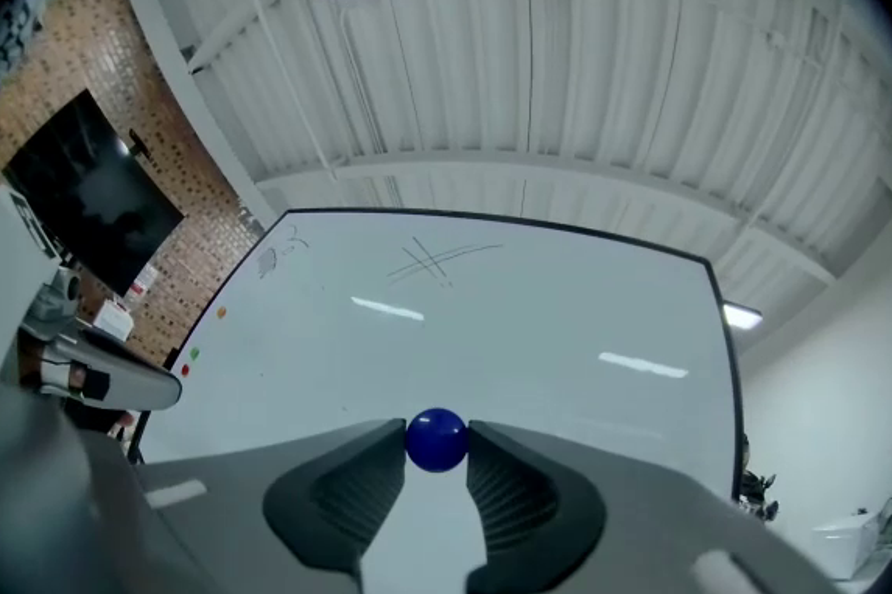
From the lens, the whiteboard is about 414 mm away.
